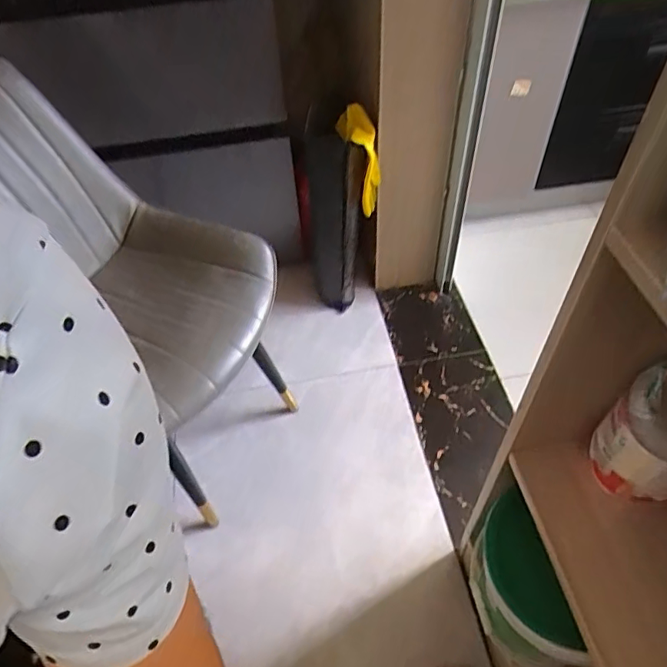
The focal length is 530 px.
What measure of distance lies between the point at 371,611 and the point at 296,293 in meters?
1.027

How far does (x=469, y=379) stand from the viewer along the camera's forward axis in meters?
1.565

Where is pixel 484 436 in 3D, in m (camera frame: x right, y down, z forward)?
(0.407, 0.278, 1.436)

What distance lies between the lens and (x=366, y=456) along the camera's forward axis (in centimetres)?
132.2

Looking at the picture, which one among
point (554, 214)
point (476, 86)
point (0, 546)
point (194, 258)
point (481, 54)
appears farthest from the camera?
point (554, 214)

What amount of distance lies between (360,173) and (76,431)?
126.0cm

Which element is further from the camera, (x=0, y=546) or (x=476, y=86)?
(x=476, y=86)

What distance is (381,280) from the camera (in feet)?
7.130

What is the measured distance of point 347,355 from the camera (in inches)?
62.26

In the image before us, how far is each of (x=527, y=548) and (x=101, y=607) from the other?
76.8 cm

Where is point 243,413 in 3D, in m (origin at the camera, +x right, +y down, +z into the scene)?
(-0.247, 0.220, 1.472)

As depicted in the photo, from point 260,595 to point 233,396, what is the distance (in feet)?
1.688

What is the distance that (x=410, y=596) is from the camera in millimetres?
1166

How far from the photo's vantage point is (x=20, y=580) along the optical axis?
0.174m

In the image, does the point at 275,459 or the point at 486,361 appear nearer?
the point at 275,459

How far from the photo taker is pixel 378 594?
1.171 m

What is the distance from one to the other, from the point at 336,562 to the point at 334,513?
10.7 cm

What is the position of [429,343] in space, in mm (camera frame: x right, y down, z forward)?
(295, 32, 1642)

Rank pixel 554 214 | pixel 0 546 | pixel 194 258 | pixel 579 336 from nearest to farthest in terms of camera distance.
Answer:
pixel 0 546 < pixel 579 336 < pixel 194 258 < pixel 554 214

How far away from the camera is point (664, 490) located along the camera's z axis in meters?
0.673

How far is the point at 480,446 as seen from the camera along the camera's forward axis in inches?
56.89

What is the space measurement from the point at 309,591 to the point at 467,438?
573 millimetres
